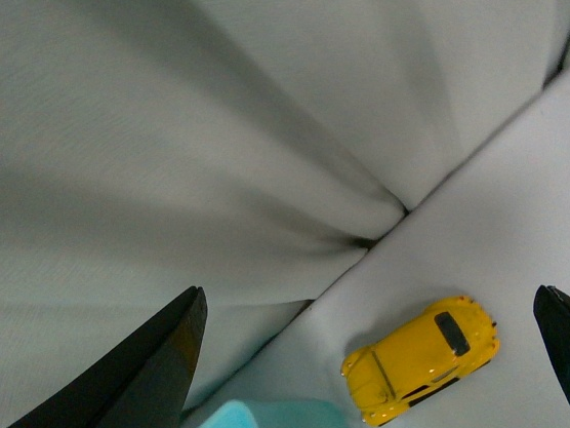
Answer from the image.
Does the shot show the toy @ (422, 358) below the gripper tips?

Yes.

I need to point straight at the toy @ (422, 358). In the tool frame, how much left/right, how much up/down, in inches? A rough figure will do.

Move 2 inches to the right and 5 inches down.

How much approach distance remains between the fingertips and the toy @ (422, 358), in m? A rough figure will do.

That'd be 0.08 meters.

